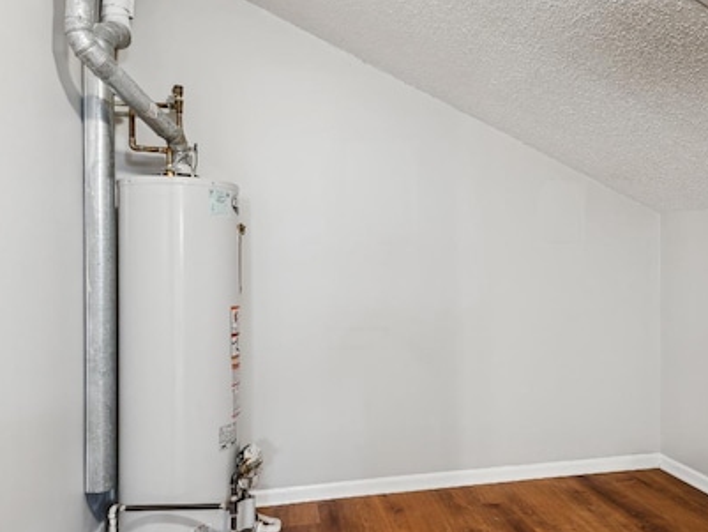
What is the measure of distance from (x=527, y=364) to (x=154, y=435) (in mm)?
1624

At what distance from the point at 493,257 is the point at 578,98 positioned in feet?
2.81

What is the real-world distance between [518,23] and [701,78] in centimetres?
59

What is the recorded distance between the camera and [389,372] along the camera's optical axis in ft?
8.59

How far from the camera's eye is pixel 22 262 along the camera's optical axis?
5.33 ft

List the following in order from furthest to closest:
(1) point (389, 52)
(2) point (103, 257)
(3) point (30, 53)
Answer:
1. (1) point (389, 52)
2. (2) point (103, 257)
3. (3) point (30, 53)

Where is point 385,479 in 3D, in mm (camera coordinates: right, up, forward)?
(148, -950, 2601)

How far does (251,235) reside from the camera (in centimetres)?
254

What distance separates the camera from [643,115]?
198cm

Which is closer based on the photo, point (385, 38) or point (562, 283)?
point (385, 38)

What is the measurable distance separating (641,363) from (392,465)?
1.34 meters

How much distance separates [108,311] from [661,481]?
2.45 metres

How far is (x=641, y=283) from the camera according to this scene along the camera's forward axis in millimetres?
2777

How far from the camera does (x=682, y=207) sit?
8.46 ft

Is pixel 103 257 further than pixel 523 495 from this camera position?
No

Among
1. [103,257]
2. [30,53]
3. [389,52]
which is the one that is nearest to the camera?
[30,53]

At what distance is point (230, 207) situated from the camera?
2159 mm

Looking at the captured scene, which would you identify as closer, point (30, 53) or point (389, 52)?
point (30, 53)

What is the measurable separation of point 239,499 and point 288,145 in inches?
55.5

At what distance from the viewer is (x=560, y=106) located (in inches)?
87.3

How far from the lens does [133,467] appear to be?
6.76 ft

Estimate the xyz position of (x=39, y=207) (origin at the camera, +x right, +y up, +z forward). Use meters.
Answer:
(-0.85, 0.16, 1.76)

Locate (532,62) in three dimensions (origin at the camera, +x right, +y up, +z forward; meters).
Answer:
(0.63, 0.72, 2.02)
